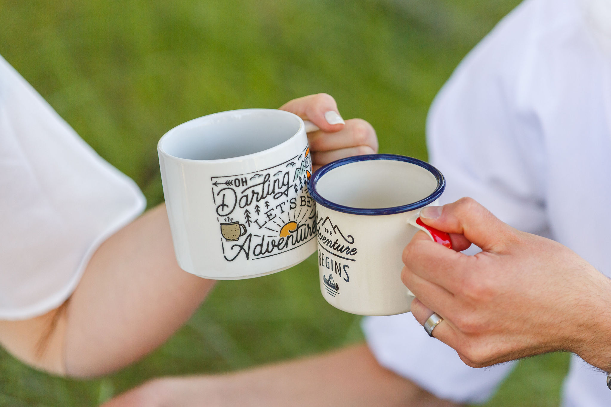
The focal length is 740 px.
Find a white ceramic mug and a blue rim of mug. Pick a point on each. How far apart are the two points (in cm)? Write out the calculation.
White ceramic mug: at (239, 193), depth ≈ 42.9 cm
Blue rim of mug: at (376, 210), depth ≈ 41.8 cm
Offset in the image plane ≈ 7.9 cm
Depth offset = 42.9 − 41.8 = 1.1 cm
Total distance = √(offset in the image plane² + depth offset²) = √(7.9² + 1.1²) = 8.0 cm
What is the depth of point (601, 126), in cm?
60.0
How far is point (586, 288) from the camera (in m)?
0.441
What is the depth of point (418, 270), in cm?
42.2
